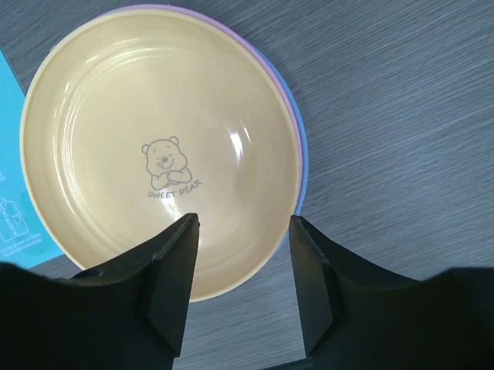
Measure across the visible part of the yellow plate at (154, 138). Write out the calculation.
True size ≈ 19.5 cm
Edges: (25, 105), (303, 190)
Size in pixels = √((303 − 25)² + (190 − 105)²) = 291 px
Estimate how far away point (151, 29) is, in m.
0.192
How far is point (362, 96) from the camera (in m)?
0.219
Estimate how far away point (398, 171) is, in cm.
22.5
